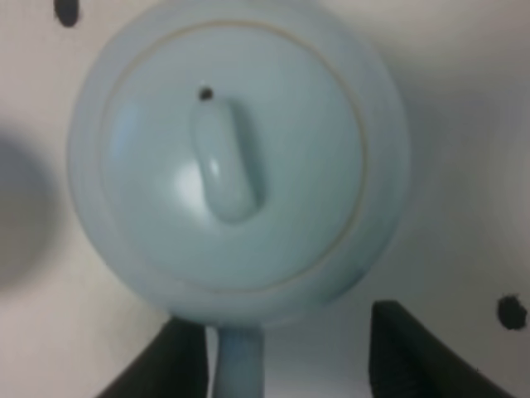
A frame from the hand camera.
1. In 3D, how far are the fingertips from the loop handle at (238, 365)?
Approx. 1.9 cm
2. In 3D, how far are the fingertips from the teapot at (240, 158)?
Approx. 5.3 cm
